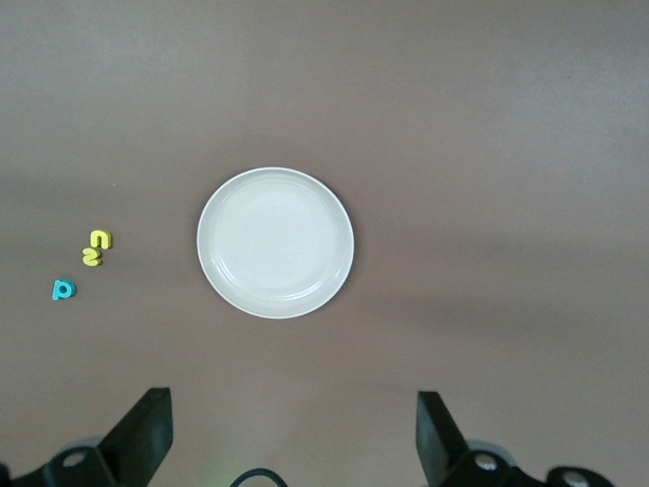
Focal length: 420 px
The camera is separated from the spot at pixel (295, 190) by 53 centimetres.
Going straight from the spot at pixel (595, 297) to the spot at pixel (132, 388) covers 67 centimetres.
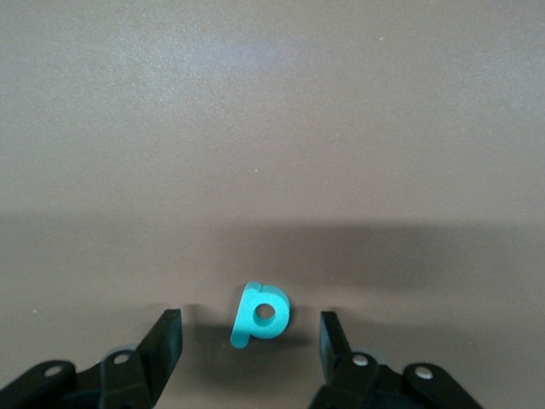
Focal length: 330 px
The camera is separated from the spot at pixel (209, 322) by 17 centimetres.
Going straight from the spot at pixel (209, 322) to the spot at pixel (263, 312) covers 3 centimetres.
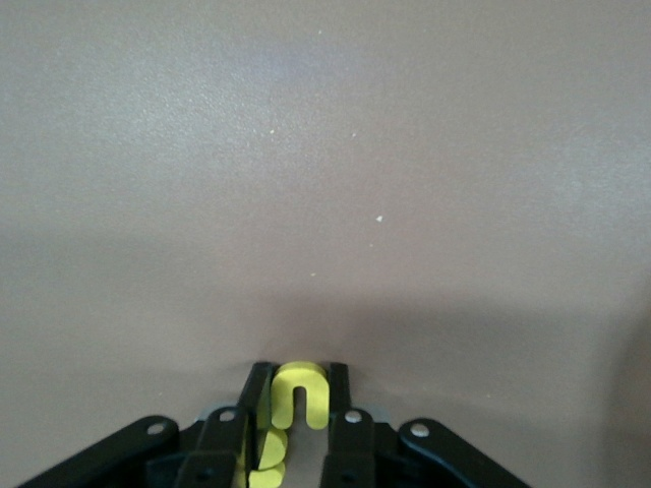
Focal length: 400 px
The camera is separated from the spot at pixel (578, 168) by 15 centimetres.
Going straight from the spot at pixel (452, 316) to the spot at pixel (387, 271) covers 3 centimetres.
